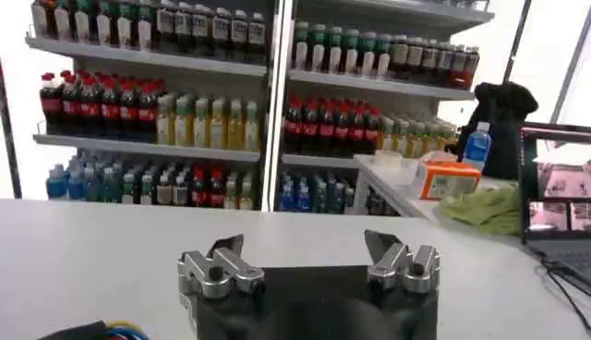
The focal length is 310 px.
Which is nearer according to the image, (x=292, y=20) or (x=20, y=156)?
(x=292, y=20)

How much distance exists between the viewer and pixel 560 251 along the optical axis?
0.58m

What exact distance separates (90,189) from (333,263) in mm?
1233

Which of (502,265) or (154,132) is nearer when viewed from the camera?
(502,265)

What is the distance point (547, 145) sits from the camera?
634 millimetres

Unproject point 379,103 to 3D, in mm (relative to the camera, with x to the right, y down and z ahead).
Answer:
(442, -398, 1674)

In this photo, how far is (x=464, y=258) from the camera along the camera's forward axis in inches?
20.89

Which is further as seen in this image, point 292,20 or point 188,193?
point 188,193

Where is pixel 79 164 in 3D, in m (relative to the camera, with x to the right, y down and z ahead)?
(-1.002, -0.049, 1.382)

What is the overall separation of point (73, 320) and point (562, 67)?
2.80m

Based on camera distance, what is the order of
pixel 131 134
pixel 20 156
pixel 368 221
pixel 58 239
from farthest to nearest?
pixel 20 156, pixel 131 134, pixel 368 221, pixel 58 239

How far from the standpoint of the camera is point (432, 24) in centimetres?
150.4

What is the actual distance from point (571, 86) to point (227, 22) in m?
2.31

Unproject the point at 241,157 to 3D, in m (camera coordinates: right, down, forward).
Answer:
(-0.246, -0.077, 1.301)

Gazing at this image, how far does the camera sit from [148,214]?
1.778 feet

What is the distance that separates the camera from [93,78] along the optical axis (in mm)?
1258

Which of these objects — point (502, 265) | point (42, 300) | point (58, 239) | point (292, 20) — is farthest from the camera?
point (292, 20)

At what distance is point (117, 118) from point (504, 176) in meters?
1.52

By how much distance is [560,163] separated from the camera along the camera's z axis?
2.099 ft

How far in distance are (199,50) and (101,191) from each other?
0.73 meters

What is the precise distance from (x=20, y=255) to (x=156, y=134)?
3.163ft

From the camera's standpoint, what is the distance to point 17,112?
173.8 centimetres

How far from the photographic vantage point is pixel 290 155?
1307mm
